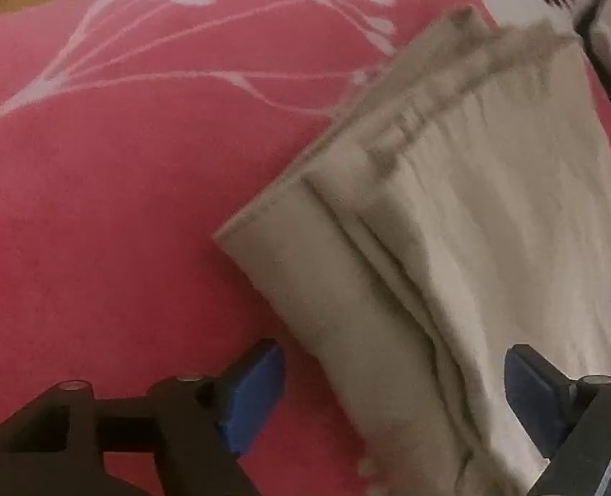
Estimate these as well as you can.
Q: Tell me which of point (510, 42) and the pink flowered bedspread at (32, 200) sits nearer to the lens.
A: the pink flowered bedspread at (32, 200)
Q: Which is at less depth: point (49, 129) or point (456, 199)?
A: point (49, 129)
Q: How far away from the viewer does point (17, 357) sit? In centimeters, please. No need to be exact.
A: 13 centimetres
Q: What distance separates point (289, 215) from the camera? In centimeters, please. No need to be exact.
A: 15 centimetres
Q: Estimate how far the pink flowered bedspread at (32, 200) lies from point (289, 215) in the physical scene. In centimeters, please. No need to be exact.
A: 7 centimetres
Q: Which one is less deep in the scene, point (261, 65) or point (214, 294)?
A: point (214, 294)
Q: Taking depth into account, what's the distance between point (456, 199) and point (49, 129)? In centimeters, please. No need to be exact.
A: 13 centimetres
Q: How long would a straight line from point (510, 42) to point (261, 65) be? In centimeters, please. No need to be exact.
A: 11 centimetres
